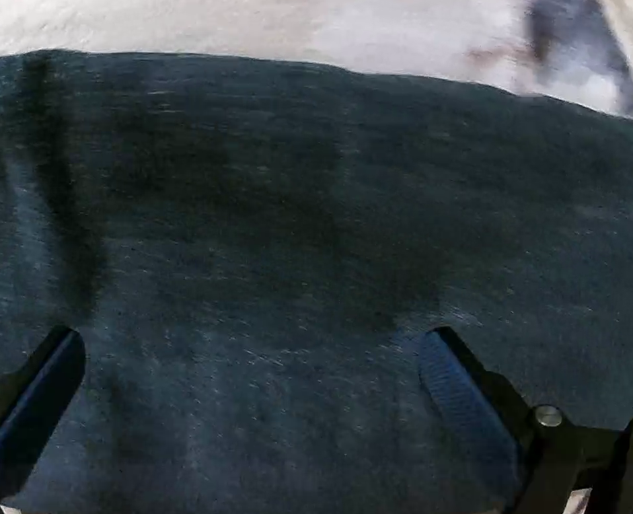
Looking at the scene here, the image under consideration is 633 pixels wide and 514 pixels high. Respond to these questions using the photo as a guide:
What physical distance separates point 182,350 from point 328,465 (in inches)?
2.47

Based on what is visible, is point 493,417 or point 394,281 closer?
point 493,417

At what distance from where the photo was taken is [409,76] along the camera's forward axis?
0.396ft

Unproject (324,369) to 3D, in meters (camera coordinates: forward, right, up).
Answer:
(0.127, 0.003, -0.036)

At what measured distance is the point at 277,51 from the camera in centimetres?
11.4

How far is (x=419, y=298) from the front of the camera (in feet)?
0.426

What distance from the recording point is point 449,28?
4.70 inches

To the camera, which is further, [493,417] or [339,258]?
[339,258]

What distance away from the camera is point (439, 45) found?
0.394ft

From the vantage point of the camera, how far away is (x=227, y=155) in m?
0.114

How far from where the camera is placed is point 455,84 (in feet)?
0.404

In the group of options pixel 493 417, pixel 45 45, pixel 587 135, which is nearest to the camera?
pixel 493 417

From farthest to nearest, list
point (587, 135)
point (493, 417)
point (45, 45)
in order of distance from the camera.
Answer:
1. point (587, 135)
2. point (45, 45)
3. point (493, 417)

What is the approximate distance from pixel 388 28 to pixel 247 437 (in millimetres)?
141

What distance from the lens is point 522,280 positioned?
0.134 metres

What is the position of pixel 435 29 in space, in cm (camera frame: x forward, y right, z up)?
(11.9, 4.3, 7.5)

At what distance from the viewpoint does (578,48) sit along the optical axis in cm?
12.6

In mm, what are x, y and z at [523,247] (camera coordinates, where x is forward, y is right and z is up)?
(133, 75, 1)

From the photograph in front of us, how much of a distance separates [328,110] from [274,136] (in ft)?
0.061

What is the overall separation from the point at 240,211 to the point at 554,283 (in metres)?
0.118

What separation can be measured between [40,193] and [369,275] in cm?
10.7

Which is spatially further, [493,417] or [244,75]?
[244,75]

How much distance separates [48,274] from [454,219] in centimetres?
13.2
